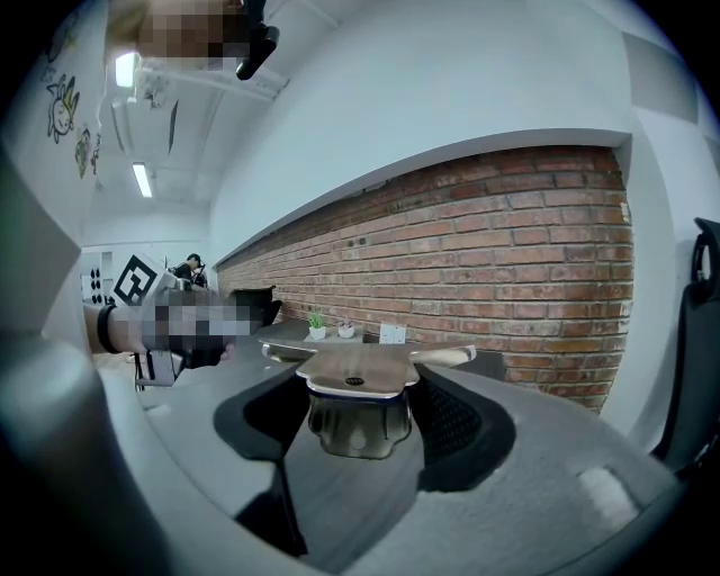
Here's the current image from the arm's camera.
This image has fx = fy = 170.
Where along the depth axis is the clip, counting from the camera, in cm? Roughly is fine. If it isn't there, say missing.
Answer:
8 centimetres.
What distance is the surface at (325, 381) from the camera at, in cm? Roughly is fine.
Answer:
8 centimetres.
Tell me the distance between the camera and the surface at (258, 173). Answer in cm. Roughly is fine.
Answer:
113 centimetres.
